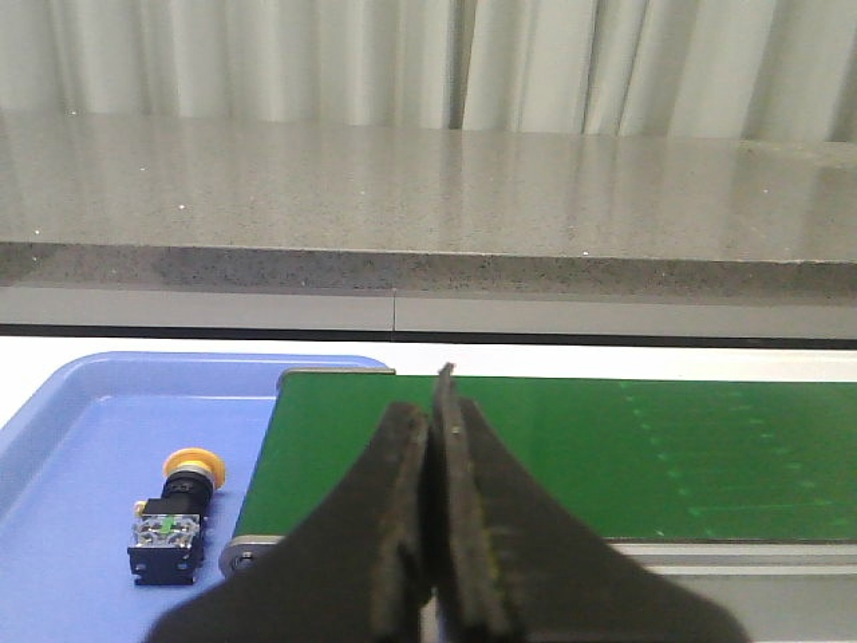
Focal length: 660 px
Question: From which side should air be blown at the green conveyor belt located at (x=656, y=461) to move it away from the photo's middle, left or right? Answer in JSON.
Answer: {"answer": "left"}

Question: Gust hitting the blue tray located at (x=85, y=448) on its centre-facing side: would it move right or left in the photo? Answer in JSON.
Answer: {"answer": "left"}

